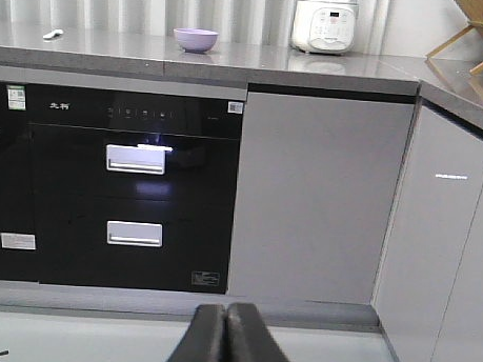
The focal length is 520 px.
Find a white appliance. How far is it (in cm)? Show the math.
Pixel: (327, 9)
Opposite edges: (295, 13), (356, 15)
Size in pixels = √((356 - 295)² + (15 - 13)²) = 61 px
Actual size ≈ 20.8 cm
Distance = focal length × actual size / size in pixels = 520 × 20.8 / 61 = 177.3 cm
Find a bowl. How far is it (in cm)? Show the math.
Pixel: (194, 39)
Opposite edges: (177, 40), (216, 40)
Size in pixels = 216 - 177 = 39 px
Actual size ≈ 11.4 cm
Distance = focal length × actual size / size in pixels = 520 × 11.4 / 39 = 152.0 cm
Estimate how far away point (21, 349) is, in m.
1.52
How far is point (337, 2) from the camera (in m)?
1.73
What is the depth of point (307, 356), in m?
1.60
